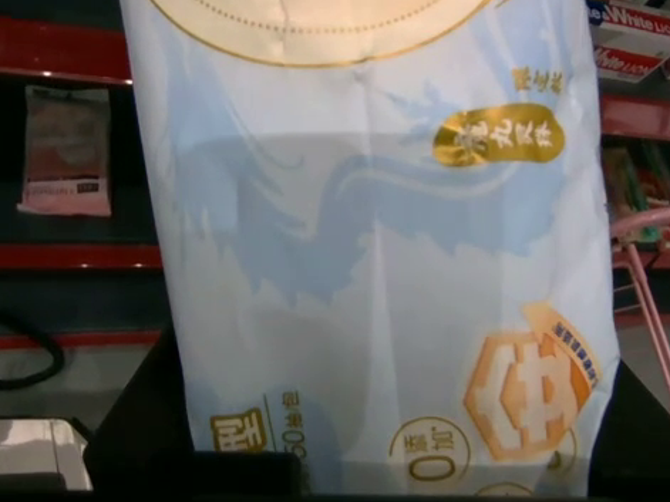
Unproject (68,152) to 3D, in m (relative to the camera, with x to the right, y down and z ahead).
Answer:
(-0.392, -0.144, 0.674)

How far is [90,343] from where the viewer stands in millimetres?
1039

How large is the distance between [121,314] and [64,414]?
25.1 cm

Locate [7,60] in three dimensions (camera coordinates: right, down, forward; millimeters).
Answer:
(-228, -133, 316)

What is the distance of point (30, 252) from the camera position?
0.660 meters

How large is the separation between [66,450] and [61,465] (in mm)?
27

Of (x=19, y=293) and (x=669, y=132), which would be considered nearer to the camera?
(x=669, y=132)

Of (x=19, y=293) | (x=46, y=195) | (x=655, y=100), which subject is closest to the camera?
(x=655, y=100)

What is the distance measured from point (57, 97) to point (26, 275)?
0.477 m

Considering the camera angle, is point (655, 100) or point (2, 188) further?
point (2, 188)

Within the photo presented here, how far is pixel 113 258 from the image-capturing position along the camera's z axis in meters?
0.699

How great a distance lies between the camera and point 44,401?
100.3 centimetres

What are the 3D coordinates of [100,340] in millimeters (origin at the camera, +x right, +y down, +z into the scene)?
(-530, 203, 1033)

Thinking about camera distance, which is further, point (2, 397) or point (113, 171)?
point (2, 397)

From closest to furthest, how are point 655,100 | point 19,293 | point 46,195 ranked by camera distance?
point 655,100 < point 46,195 < point 19,293

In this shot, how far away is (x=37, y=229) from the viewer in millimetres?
658

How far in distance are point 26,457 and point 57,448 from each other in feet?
0.174

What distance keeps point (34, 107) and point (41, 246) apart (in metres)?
0.214

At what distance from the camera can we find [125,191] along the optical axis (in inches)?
27.96

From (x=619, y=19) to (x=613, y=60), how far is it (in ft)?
0.137

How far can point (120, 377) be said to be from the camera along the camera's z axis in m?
1.052

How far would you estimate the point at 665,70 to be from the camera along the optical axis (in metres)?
0.483

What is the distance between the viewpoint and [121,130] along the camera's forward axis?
28.80 inches
